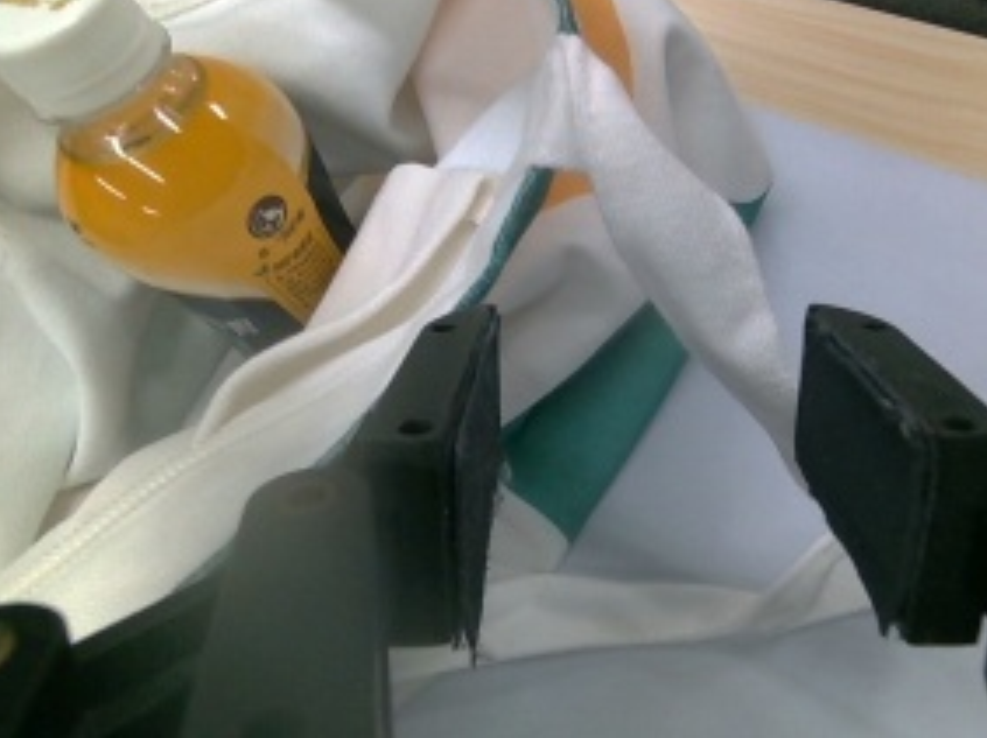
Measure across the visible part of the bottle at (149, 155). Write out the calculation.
Physical size: about 5.1 cm
Edges: (90, 242), (215, 60)
Apparent size = sqrt((215 - 90)^2 + (242 - 60)^2) = 221 px
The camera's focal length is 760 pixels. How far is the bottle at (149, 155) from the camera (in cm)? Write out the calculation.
Distance from the camera = focal length * physical size / apparent size = 760 * 5.1 / 221 = 17.5 cm
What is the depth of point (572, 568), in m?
0.24
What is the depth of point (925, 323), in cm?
26.0
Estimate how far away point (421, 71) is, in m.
0.22
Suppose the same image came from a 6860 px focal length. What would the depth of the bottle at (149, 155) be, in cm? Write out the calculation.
Distance from the camera = focal length * physical size / apparent size = 6860 * 5.1 / 221 = 158.3 cm
